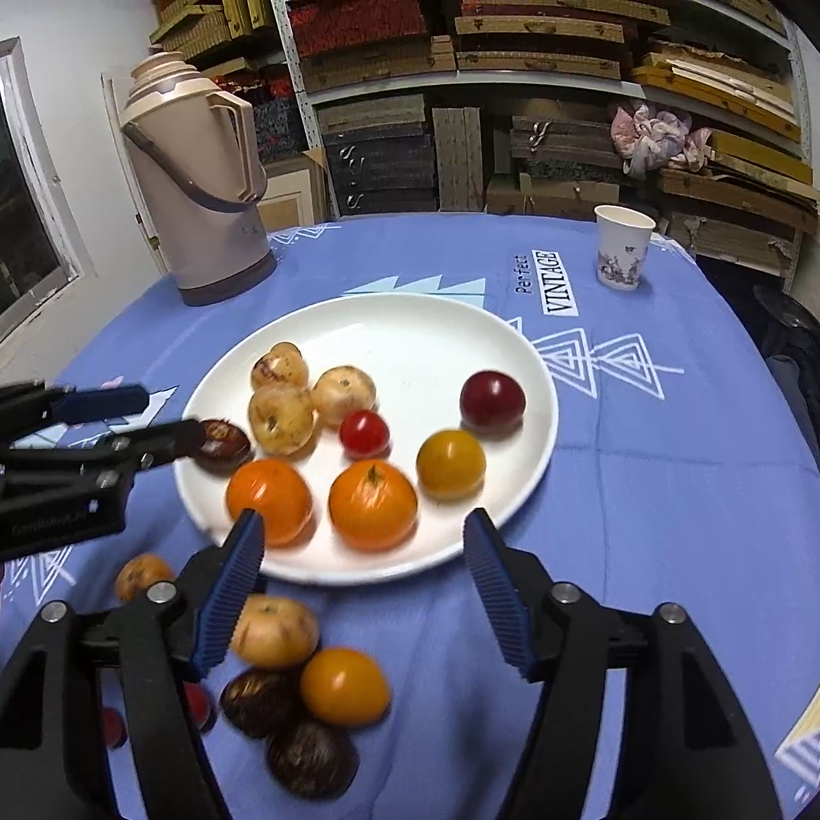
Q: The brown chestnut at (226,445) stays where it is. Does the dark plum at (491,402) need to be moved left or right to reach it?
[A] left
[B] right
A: A
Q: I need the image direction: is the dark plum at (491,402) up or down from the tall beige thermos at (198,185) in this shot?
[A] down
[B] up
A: A
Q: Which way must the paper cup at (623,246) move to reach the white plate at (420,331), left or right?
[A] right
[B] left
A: B
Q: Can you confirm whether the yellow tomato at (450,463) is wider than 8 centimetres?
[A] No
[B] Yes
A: A
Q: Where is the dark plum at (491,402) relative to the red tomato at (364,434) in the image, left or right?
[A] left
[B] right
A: B
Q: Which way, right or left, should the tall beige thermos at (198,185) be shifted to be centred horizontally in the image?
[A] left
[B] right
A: B
